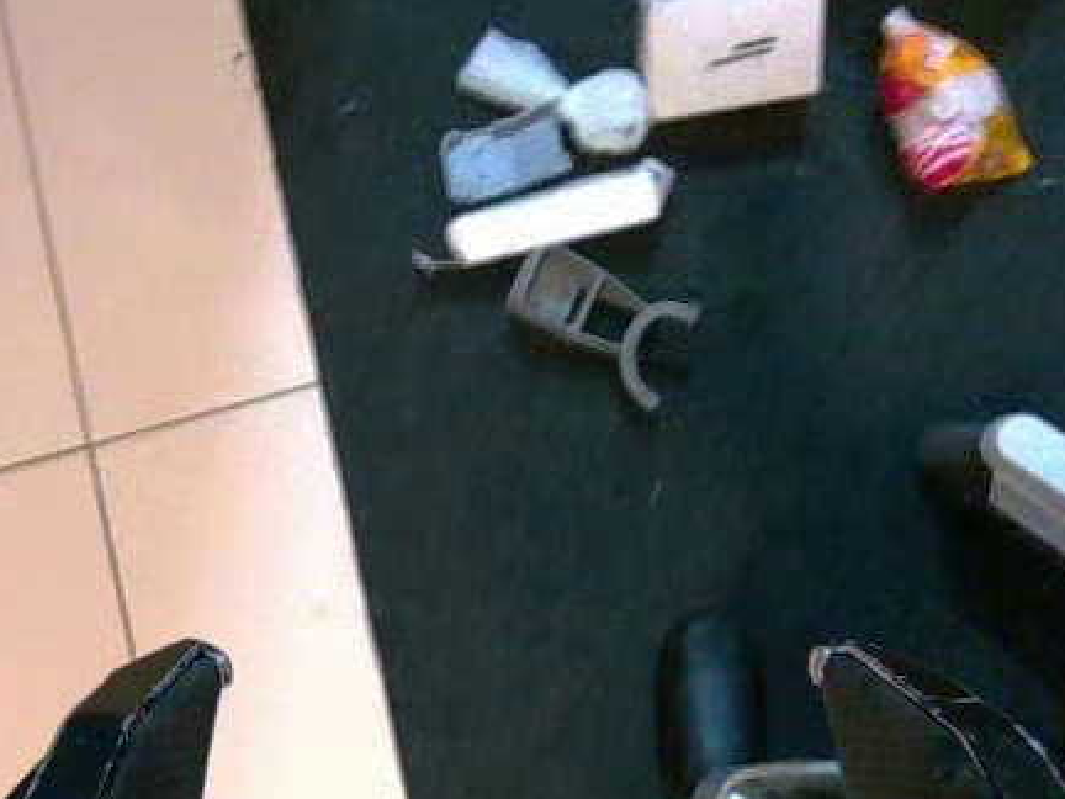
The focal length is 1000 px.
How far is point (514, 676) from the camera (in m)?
0.677
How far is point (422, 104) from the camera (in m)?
0.685
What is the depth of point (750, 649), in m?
0.648
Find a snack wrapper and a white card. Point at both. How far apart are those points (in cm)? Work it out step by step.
Snack wrapper: pixel (940, 92), depth ≈ 59.6 cm
White card: pixel (728, 43), depth ≈ 60.2 cm
Gap across the image ≈ 13.0 cm
Depth gap = 60.2 - 59.6 = 0.6 cm
Distance = √(gap across the image² + depth gap²) = √(13.0² + 0.6²) = 13.0 cm
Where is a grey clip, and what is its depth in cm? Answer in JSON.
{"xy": [558, 289], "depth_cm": 65.1}
